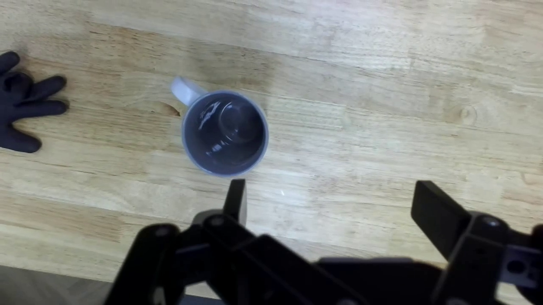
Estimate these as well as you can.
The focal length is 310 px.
<question>Need depth of the mug from the camera. Give it in centimetres. Format: JSON</question>
<answer>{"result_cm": 42.4}</answer>
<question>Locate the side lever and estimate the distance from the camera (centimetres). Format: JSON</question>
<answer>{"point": null, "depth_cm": null}</answer>
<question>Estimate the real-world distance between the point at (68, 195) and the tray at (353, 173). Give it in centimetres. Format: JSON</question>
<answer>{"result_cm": null}</answer>
